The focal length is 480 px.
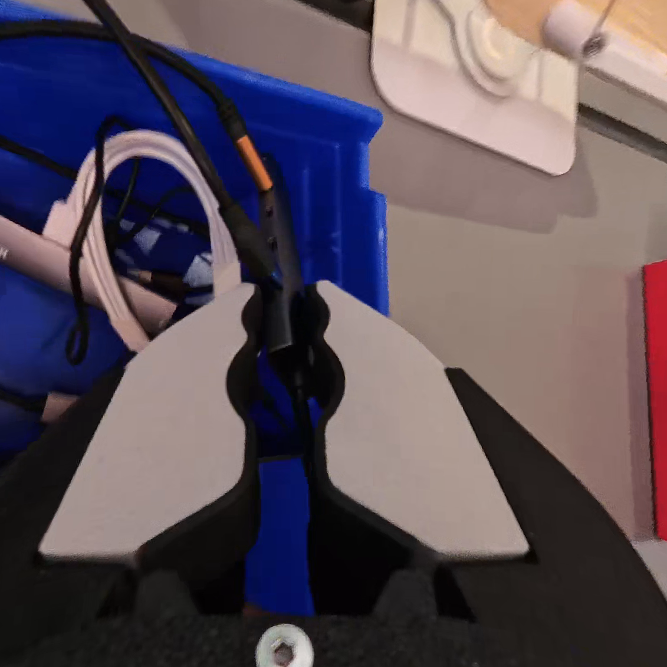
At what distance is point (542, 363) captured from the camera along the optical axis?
41.5 cm

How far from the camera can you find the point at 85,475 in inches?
2.75

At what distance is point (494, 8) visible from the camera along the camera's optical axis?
22.1 cm

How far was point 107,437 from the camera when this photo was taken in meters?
0.08

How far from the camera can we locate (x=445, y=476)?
0.246 feet

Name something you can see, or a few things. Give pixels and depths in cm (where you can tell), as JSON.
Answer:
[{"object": "coiled white cable", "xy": [117, 224]}, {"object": "orange collar", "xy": [250, 161], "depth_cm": 15.0}, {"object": "grey table", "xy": [491, 281], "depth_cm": 38.8}]

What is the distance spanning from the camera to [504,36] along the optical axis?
1.286ft

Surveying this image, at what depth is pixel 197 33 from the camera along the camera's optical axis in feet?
0.87

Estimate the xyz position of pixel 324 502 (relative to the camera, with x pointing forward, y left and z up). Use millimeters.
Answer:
(71, 2, -25)

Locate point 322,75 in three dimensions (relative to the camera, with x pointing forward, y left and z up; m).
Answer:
(0.310, 0.010, 0.170)

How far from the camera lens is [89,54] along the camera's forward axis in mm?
147
